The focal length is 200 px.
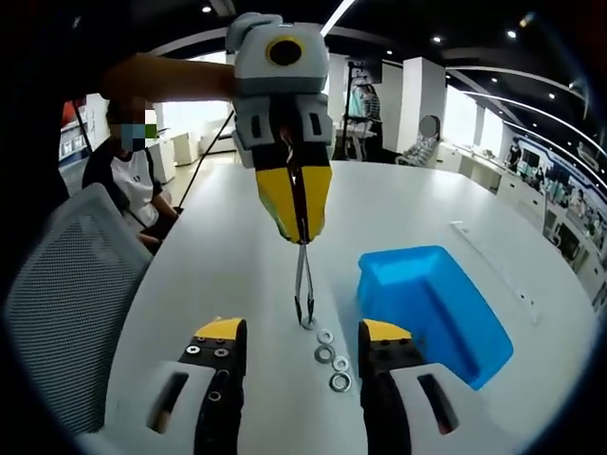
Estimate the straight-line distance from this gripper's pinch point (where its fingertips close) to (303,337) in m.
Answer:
0.06

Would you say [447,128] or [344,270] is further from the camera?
[447,128]

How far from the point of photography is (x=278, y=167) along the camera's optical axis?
0.12 m

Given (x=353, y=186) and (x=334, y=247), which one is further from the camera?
(x=353, y=186)

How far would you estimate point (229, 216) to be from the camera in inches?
13.93

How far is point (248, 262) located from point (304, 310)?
0.10 m

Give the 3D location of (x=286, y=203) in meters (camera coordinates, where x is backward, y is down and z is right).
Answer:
(-0.118, -0.017, -0.011)

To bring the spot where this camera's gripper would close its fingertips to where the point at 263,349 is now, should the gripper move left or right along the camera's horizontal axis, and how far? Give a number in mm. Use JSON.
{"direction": "left", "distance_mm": 42}

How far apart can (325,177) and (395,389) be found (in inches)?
4.78

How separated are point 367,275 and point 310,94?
16.9cm

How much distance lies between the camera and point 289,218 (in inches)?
4.64

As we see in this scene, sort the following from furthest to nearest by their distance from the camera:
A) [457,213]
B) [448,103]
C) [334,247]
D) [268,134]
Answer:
[448,103] > [457,213] > [334,247] > [268,134]

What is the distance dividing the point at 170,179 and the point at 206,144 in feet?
4.61

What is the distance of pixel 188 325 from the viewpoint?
0.551 ft

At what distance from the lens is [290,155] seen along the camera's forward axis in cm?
12.6

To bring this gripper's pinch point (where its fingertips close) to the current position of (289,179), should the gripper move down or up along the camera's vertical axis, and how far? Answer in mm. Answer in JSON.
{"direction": "up", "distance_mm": 94}

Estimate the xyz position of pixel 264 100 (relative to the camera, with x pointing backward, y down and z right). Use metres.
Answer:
(-0.129, -0.101, -0.032)

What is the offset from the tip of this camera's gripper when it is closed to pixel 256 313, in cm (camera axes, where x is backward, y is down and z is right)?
(-6.6, 2.3, -5.4)

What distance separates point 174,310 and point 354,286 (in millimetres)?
214

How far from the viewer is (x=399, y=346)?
0.07m

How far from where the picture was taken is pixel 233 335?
0.09m

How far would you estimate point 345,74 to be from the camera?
146.8 cm

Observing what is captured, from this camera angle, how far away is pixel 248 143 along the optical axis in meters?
0.12

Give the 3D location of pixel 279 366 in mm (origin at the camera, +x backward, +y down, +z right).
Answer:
(-145, 118, -22)

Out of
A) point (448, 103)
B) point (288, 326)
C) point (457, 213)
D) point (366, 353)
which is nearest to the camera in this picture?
point (366, 353)

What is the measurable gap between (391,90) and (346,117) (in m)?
2.85

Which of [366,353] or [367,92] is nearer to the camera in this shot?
[366,353]
